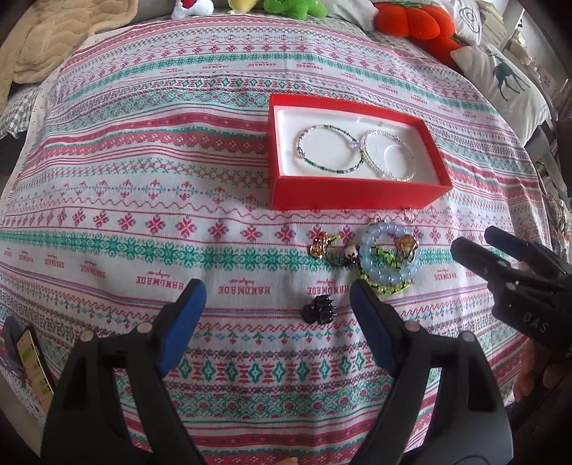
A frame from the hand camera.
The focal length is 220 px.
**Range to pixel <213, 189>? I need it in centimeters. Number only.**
18.8

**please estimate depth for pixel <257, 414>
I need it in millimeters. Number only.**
124

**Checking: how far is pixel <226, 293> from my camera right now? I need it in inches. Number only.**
6.6

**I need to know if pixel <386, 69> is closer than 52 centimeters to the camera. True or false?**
true

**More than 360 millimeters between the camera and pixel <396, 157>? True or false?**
false

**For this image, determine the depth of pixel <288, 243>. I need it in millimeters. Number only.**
185

